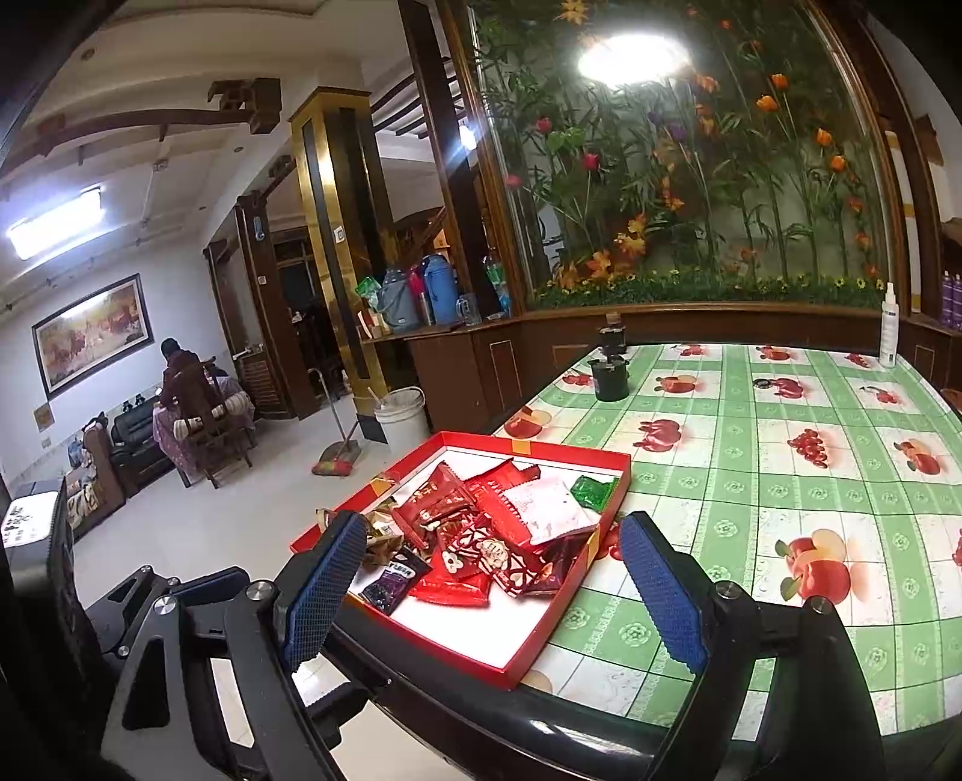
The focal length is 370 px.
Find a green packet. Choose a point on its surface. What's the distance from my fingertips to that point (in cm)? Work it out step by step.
Where the fingertips would meet: pixel (494, 515), depth ≈ 12.9 cm
Green packet: pixel (589, 492), depth ≈ 34.1 cm
Forward = object depth - fingertip depth = 34.1 - 12.9 = 21.2 cm
Right of the fingertips ≈ 9.3 cm
Down from the fingertips ≈ 3.9 cm
Straight-line distance = sqrt(forward^2 + right^2 + down^2) = sqrt(21.2^2 + 9.3^2 + 3.9^2) = 23.5 cm
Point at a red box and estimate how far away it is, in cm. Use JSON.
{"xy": [469, 446], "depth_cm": 49.1}
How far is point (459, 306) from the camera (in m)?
1.790
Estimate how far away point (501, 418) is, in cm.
57.9
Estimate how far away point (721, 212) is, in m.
1.088
